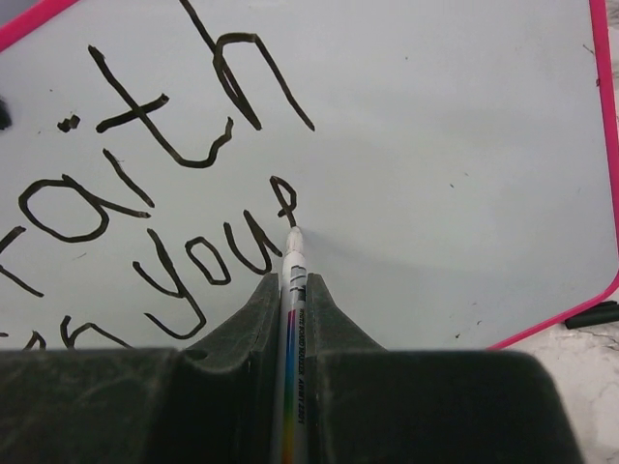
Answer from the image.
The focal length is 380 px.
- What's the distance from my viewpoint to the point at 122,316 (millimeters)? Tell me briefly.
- From the viewpoint of this photo, the point at 122,316 is 203 mm away.
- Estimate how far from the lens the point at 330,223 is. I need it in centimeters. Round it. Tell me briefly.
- Looking through the camera, the point at 330,223 is about 19 cm away.
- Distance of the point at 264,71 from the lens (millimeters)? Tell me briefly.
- From the lens, the point at 264,71 is about 156 mm away.
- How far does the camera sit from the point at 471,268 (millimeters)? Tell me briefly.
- The depth of the point at 471,268 is 215 mm.
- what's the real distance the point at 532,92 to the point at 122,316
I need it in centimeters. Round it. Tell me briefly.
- The distance separating the point at 532,92 and the point at 122,316 is roughly 23 cm.
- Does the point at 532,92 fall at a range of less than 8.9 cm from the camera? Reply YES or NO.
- NO.
